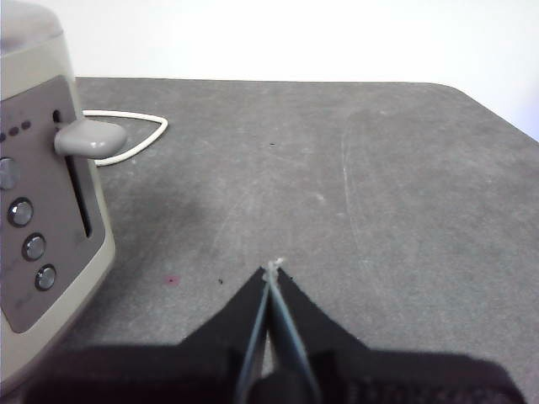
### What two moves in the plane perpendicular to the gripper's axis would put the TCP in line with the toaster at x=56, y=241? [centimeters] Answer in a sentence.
To center the toaster at x=56, y=241 on the tool axis, the gripper moves 11.8 centimeters to the left and 2.3 centimeters down.

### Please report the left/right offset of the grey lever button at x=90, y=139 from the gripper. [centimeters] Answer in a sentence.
Taken left-right from the claw, the grey lever button at x=90, y=139 is located 9.6 centimeters to the left.

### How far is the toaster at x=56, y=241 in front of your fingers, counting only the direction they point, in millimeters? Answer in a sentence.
To be level with the toaster at x=56, y=241, the gripper must still advance 68 millimeters.

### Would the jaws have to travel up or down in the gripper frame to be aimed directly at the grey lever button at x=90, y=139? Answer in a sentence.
In the tool frame, the vertical direction toward the grey lever button at x=90, y=139 is up.

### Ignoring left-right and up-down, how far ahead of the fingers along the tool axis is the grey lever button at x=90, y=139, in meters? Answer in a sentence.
The axial distance from the jaws to the grey lever button at x=90, y=139 is 0.081 meters.

